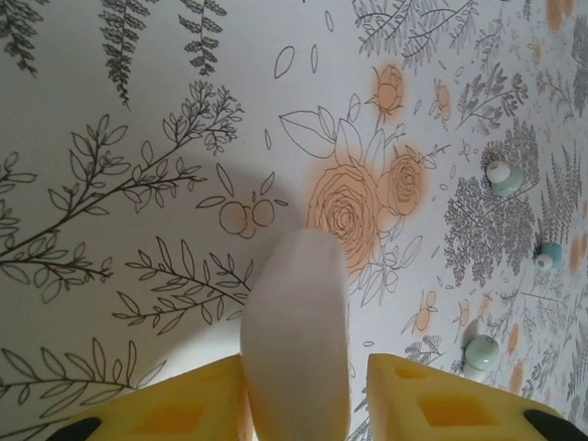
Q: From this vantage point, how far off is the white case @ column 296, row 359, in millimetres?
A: 71 millimetres
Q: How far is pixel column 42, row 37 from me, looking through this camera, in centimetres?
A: 7.8 centimetres
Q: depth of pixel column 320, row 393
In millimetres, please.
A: 72 millimetres
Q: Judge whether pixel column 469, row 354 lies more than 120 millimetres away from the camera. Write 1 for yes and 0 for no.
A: 1
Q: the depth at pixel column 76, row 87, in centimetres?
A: 8.2 centimetres
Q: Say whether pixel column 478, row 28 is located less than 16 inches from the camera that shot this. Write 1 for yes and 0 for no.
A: 1
